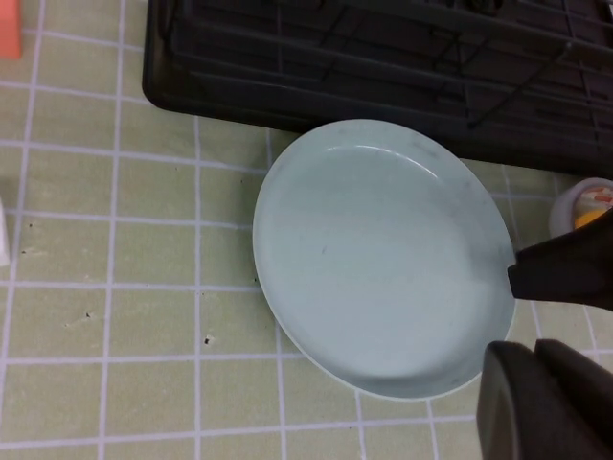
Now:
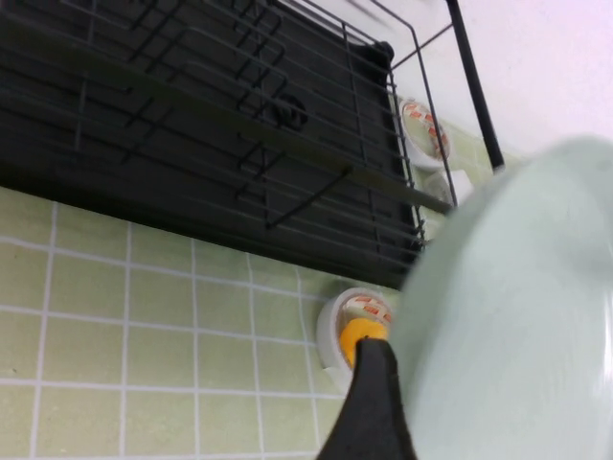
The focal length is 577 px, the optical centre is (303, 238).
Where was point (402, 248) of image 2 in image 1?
out of view
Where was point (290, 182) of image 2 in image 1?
[490, 76]
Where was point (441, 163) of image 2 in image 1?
out of view
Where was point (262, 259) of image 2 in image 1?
[466, 161]
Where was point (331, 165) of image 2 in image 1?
[543, 46]
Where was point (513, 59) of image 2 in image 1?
out of view
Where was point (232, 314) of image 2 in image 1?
[440, 219]
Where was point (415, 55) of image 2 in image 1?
out of view
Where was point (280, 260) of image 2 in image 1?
[485, 160]
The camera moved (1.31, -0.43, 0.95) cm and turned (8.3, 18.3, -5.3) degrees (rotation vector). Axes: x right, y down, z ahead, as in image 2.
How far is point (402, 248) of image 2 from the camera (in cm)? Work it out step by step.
Match in image 1: out of view, so can't triangulate
Depth ≈ 58.2 cm
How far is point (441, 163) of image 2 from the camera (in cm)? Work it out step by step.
Match in image 1: out of view, so can't triangulate
Depth ≈ 76.8 cm
